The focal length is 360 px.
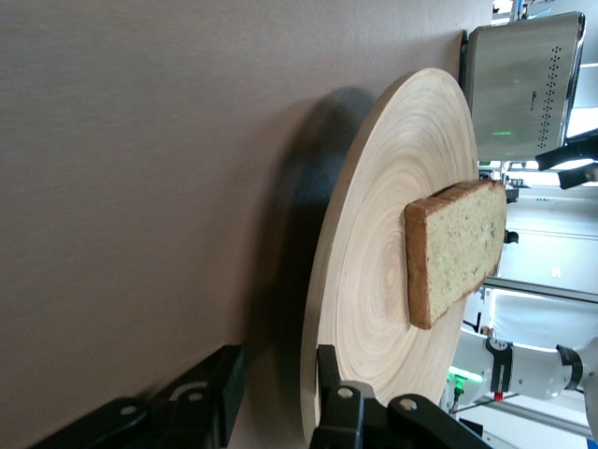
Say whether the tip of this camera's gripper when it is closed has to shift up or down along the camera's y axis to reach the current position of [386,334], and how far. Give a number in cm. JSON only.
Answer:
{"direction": "down", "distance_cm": 2.4}

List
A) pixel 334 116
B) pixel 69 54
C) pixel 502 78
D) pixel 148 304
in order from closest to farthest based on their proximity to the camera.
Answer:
pixel 69 54, pixel 148 304, pixel 334 116, pixel 502 78

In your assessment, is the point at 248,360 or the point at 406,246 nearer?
the point at 248,360

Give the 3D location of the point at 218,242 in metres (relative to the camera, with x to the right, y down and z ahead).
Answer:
(-0.032, 0.005, 0.141)

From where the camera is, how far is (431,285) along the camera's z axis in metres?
0.318

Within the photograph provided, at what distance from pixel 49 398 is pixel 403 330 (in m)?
0.285

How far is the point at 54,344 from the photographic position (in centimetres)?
9.2

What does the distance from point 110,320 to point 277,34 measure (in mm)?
135

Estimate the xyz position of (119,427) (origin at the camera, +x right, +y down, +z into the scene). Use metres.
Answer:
(-0.052, 0.056, 0.101)

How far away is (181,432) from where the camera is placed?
92mm

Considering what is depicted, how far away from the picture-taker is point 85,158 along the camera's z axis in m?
0.094

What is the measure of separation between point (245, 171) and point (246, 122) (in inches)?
0.80

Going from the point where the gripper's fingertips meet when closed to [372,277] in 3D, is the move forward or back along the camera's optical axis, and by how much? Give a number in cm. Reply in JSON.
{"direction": "forward", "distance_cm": 10.0}

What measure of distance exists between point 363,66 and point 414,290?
191 millimetres

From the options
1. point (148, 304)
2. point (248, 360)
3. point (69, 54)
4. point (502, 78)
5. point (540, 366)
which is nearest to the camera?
point (69, 54)

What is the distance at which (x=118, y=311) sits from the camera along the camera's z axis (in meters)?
0.106

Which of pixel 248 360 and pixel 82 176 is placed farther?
pixel 248 360

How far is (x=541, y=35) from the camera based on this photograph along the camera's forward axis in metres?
0.584

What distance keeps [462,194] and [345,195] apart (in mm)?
227

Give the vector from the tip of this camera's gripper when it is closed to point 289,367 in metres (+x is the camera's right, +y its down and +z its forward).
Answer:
(0.003, 0.014, 0.035)

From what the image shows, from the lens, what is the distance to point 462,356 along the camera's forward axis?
2.737 ft

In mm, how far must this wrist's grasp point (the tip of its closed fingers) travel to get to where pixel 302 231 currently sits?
70

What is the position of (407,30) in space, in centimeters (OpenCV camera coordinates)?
(10.2, -19.1, 34.7)

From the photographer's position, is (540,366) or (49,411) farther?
(540,366)

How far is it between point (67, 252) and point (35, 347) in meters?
0.024

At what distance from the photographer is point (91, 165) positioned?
0.313 feet

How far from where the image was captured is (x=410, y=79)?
0.216 metres
